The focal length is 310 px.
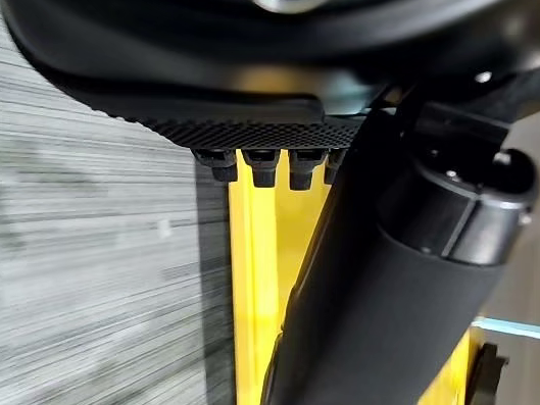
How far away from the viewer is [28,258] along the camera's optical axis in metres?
0.525

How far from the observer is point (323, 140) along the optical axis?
95 millimetres

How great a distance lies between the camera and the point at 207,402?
79.7 centimetres

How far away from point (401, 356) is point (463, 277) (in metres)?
0.023

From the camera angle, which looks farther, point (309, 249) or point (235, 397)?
point (235, 397)

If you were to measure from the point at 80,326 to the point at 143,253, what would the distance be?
16.8 cm

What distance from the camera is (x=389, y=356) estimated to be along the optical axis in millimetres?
69

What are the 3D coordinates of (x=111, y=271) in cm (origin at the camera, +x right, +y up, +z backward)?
(-30.9, -13.7, -62.4)

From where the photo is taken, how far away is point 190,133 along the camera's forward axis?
0.280 feet

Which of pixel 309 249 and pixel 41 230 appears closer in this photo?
pixel 309 249

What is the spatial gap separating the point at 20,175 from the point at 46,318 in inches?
9.52

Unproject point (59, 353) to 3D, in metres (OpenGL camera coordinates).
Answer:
(-0.367, -0.265, -0.558)

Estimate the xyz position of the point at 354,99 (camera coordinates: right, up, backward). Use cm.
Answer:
(1.7, 2.0, -6.1)

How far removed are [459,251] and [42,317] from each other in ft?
2.183

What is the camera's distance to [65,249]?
1.858ft

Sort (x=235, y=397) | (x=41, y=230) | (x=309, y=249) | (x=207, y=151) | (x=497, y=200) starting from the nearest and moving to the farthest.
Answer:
(x=497, y=200) < (x=309, y=249) < (x=207, y=151) < (x=41, y=230) < (x=235, y=397)

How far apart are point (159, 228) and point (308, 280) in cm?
67.5

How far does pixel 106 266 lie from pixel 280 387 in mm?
624

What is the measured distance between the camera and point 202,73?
0.057 metres

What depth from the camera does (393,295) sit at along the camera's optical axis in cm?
6.3

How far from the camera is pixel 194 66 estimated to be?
56 mm

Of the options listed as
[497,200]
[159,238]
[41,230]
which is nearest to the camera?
[497,200]

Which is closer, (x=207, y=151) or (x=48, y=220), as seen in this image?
(x=207, y=151)
